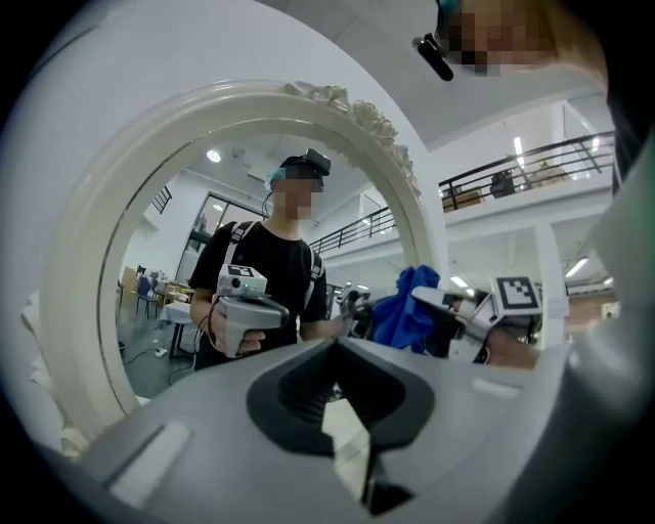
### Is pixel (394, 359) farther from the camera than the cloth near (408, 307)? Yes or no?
No

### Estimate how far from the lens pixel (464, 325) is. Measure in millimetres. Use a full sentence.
The depth of pixel (464, 325) is 158 millimetres.

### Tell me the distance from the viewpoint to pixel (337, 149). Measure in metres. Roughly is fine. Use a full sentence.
The z-distance from the camera to pixel (337, 149) is 0.24 metres.

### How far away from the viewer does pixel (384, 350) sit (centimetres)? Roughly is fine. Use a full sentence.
In this image, the depth of pixel (384, 350) is roughly 8 centimetres.

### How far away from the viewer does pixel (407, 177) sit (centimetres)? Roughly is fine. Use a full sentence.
The estimated depth of pixel (407, 177) from the camera is 26 centimetres.

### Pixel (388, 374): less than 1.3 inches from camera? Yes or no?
No

